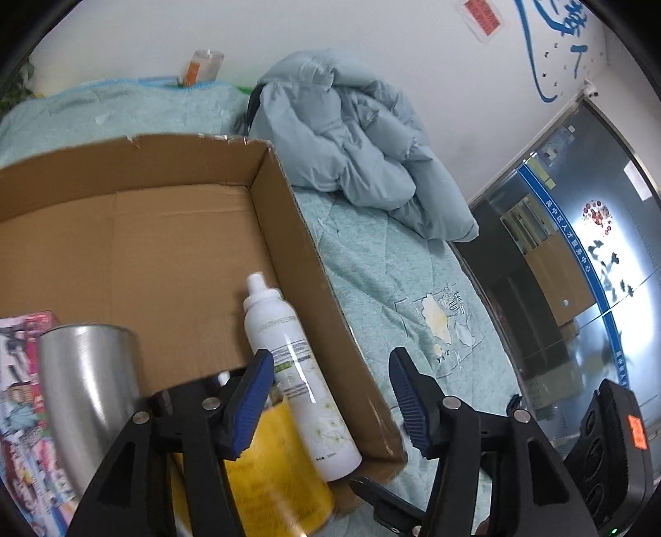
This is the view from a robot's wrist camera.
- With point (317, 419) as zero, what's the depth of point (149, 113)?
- About 139 mm.
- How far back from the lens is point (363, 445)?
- About 181 mm.
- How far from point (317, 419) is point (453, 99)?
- About 1341 mm.
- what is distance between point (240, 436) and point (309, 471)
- About 80 mm.
